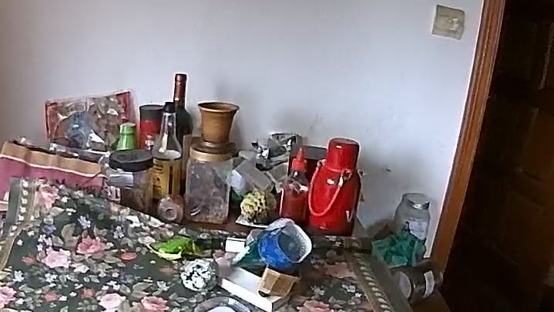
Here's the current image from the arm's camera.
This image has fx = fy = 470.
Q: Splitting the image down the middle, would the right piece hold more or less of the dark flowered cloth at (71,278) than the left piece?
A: less
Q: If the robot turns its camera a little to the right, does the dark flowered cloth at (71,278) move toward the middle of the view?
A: no
